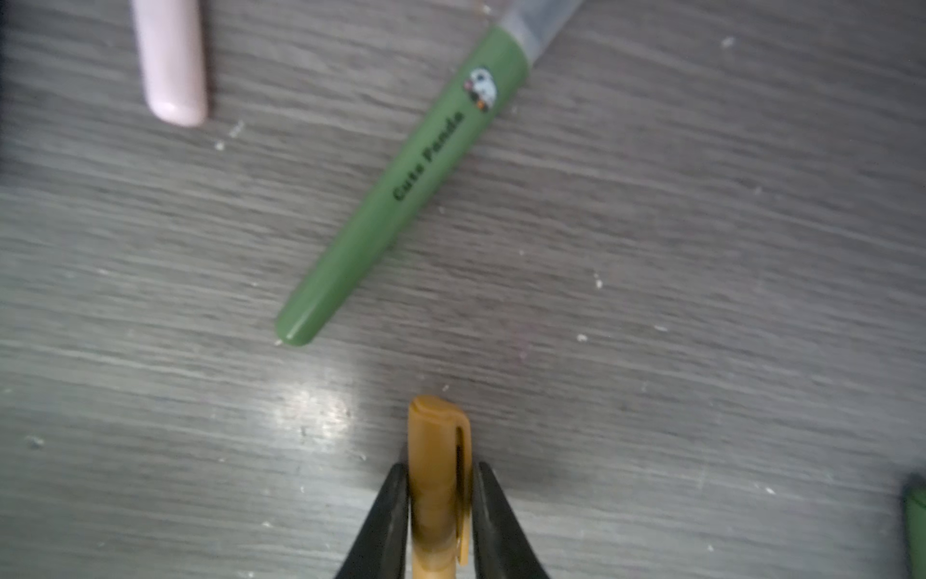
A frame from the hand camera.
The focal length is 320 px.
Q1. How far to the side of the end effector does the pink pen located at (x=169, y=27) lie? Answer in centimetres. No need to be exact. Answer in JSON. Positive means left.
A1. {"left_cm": 6}

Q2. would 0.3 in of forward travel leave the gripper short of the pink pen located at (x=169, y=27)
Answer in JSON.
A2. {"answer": true}

